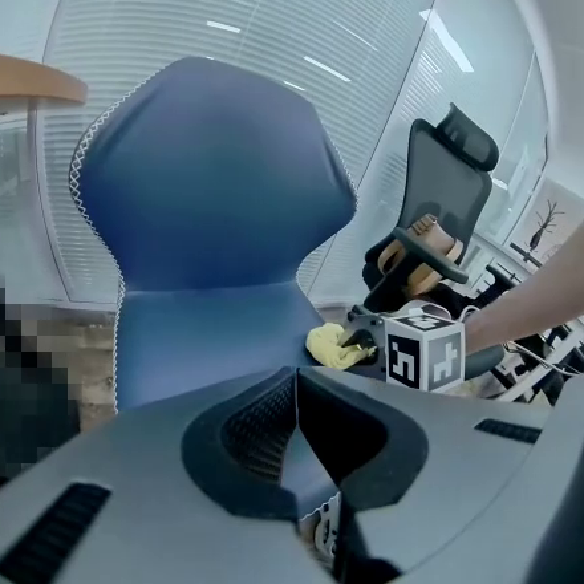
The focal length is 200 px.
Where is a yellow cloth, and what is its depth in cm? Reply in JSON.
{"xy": [321, 341], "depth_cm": 32.9}
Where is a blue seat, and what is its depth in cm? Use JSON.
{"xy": [209, 181], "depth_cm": 25.8}
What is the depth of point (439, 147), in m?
0.54
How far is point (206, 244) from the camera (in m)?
0.31
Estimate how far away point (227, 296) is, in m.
0.38
